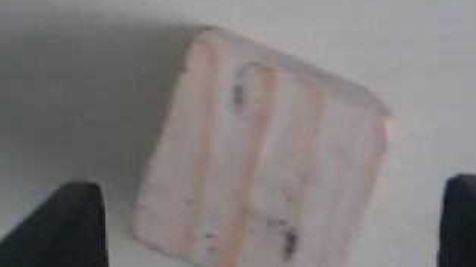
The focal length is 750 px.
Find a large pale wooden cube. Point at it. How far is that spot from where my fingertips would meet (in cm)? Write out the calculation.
Where the fingertips would meet: at (273, 236), depth ≈ 12.0 cm
Large pale wooden cube: at (261, 173), depth ≈ 16.9 cm
Ahead = object depth − fingertip depth = 16.9 − 12.0 = 4.9 cm
Right of the fingertips ≈ -0.2 cm
Down from the fingertips ≈ -0.1 cm
Straight-line distance = √(ahead² + right² + down²) = √(4.9² + (-0.2)² + (-0.1)²) = 4.9 cm
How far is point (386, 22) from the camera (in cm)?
21.5
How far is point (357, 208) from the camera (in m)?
0.17
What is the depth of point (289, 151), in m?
0.17
